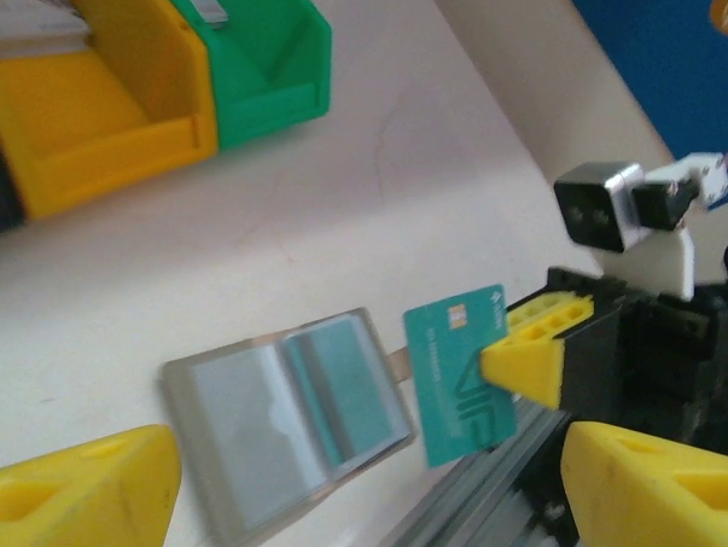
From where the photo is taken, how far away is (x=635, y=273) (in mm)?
248

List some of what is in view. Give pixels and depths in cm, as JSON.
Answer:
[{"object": "teal credit card", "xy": [353, 387], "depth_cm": 32.2}]

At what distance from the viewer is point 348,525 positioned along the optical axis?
0.961 ft

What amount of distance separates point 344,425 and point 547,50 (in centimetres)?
59.5

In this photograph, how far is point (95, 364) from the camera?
0.817 ft

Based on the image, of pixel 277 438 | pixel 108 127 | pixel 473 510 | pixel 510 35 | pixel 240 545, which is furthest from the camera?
pixel 510 35

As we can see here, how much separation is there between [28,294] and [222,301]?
104mm

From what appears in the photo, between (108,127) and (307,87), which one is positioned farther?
(307,87)

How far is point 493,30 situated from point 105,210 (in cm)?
61.9

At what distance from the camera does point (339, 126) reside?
44.1 cm

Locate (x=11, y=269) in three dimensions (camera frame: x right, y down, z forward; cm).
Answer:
(-18.3, -0.2, 24.4)

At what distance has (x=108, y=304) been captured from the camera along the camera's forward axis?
10.41 inches

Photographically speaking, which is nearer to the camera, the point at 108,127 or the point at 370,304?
the point at 108,127

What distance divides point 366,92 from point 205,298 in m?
0.296

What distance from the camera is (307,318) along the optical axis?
0.337 metres

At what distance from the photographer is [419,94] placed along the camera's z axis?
54.5 centimetres

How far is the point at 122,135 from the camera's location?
260mm

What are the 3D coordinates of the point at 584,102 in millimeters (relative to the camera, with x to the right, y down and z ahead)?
(299, -232, 638)
